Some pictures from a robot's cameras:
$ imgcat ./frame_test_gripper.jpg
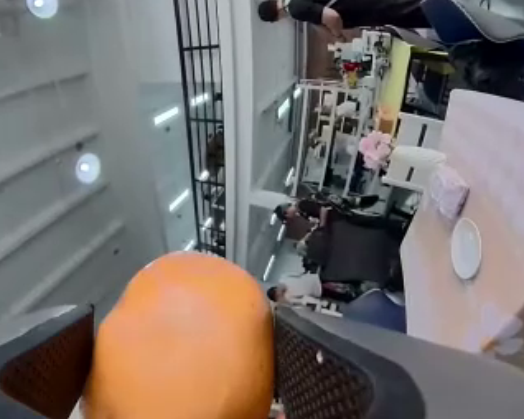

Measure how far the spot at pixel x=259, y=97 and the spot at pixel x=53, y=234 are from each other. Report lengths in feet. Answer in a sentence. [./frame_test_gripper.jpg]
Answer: The Euclidean distance from the spot at pixel x=259, y=97 to the spot at pixel x=53, y=234 measures 15.5 ft.
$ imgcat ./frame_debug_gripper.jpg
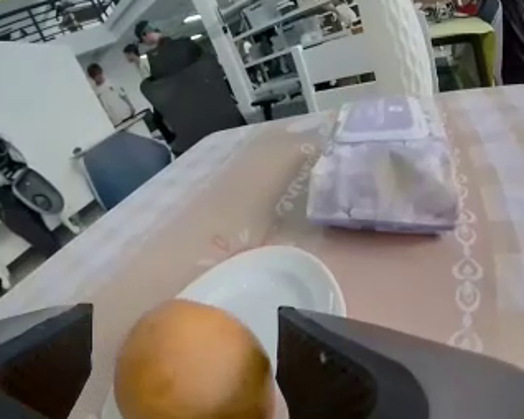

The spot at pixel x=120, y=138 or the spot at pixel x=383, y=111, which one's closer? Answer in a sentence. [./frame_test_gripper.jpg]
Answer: In the depth comparison of the spot at pixel x=383, y=111 and the spot at pixel x=120, y=138, the closer one is the spot at pixel x=383, y=111.
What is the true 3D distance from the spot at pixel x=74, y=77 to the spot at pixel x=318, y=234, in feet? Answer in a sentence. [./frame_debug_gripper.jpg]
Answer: Taking depth into account, the spot at pixel x=74, y=77 and the spot at pixel x=318, y=234 are 11.2 ft apart.
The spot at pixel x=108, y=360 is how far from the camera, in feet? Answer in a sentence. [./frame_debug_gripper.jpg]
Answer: The distance from the camera to the spot at pixel x=108, y=360 is 0.5 ft.
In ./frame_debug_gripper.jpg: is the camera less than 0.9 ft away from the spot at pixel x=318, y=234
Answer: Yep
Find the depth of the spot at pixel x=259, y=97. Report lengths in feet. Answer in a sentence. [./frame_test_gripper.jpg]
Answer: The camera sees the spot at pixel x=259, y=97 at a depth of 13.1 ft.
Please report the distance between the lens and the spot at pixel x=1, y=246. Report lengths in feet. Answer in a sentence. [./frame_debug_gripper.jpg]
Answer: The depth at the spot at pixel x=1, y=246 is 4.7 ft.
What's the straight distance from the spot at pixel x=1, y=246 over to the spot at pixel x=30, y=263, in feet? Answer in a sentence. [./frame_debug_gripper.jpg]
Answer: The segment joining the spot at pixel x=1, y=246 and the spot at pixel x=30, y=263 has a length of 1.1 ft.
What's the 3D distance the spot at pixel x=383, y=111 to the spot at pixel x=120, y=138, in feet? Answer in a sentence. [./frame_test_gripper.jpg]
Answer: The distance of the spot at pixel x=383, y=111 from the spot at pixel x=120, y=138 is about 16.1 ft.
